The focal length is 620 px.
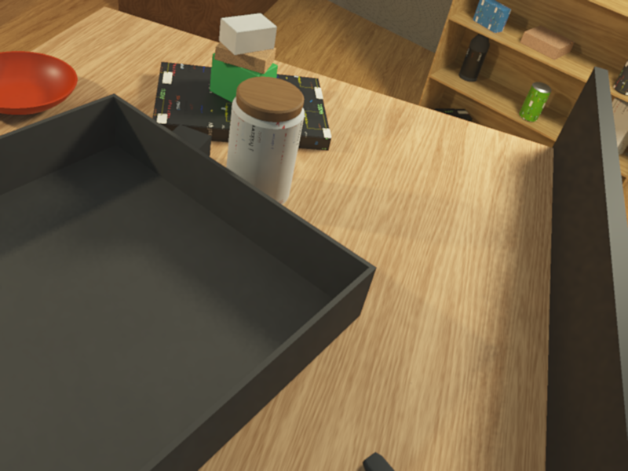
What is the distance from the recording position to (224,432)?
512 mm

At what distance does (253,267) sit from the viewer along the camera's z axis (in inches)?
27.02

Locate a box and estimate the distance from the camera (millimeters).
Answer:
[247,34], 822 millimeters

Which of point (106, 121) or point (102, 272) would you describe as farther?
point (106, 121)

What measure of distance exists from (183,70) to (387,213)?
1.288 ft

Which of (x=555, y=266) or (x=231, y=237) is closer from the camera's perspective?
(x=231, y=237)

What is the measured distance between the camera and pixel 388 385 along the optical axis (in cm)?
60.9

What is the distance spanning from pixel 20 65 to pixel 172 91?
0.711 feet

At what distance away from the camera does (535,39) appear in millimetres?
2007

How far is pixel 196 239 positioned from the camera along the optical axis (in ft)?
2.308

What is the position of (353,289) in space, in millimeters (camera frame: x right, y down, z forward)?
(38, 52, 591)

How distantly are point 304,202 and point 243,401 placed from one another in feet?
1.113

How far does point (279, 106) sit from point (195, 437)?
36.6 cm

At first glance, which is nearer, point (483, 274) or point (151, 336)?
point (151, 336)

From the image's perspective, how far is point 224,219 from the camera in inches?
28.78

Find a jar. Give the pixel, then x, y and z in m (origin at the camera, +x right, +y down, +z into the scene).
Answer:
(265, 134), at (-0.053, -0.112, 0.683)

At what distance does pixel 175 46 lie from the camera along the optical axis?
1.034 meters

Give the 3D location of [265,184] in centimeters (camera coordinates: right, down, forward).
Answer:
(-5.7, -6.1, 73.1)

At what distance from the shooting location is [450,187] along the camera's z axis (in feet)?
2.867
